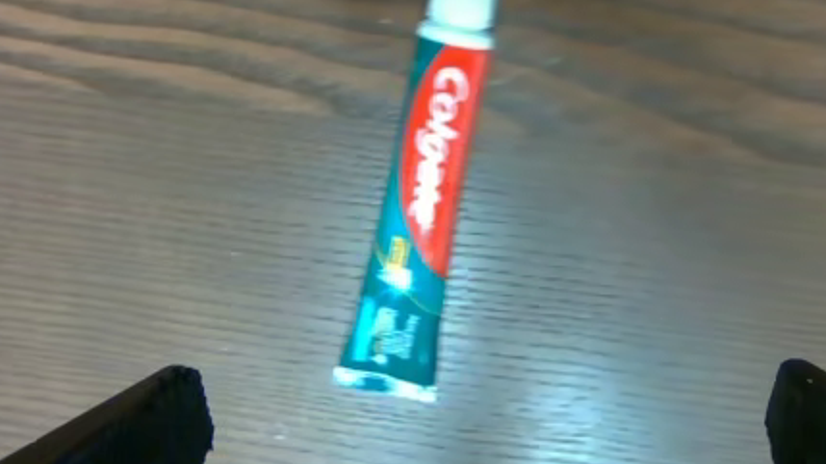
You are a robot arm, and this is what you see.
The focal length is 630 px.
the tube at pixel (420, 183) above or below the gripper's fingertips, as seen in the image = above
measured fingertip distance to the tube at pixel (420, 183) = 9.3 cm
